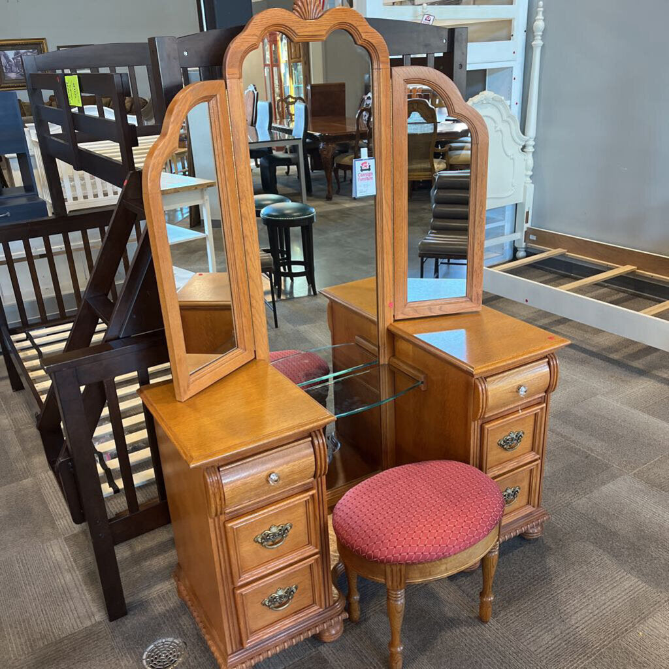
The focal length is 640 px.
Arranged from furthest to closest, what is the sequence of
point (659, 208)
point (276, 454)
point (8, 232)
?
point (659, 208), point (8, 232), point (276, 454)

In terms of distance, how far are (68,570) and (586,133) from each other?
12.9ft

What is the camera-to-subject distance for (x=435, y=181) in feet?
6.61

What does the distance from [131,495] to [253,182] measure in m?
1.07

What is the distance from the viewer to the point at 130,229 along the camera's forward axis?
2.05 meters

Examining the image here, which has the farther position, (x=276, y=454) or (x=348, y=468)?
(x=348, y=468)

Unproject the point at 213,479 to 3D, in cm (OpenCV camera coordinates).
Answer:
(-26, 32, 140)

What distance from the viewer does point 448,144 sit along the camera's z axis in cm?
194

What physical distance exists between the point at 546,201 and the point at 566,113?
618 millimetres

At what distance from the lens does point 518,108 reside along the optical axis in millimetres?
4582

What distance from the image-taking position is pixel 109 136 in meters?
1.86

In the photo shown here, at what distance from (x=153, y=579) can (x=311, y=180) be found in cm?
134

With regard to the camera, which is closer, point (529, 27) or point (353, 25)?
point (353, 25)

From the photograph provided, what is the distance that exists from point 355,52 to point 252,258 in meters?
0.62

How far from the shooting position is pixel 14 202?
3037 mm

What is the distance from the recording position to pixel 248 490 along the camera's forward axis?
4.76ft

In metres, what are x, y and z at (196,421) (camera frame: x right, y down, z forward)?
(-0.33, 0.21, 1.51)

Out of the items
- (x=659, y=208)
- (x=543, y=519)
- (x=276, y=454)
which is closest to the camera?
(x=276, y=454)

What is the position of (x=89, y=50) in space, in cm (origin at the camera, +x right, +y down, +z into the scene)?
(-81, -94, 210)

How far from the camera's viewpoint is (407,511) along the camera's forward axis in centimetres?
159

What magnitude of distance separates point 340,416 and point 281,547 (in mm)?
442

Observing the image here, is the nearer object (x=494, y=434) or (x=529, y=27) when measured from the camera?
(x=494, y=434)

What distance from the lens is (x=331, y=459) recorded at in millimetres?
2084
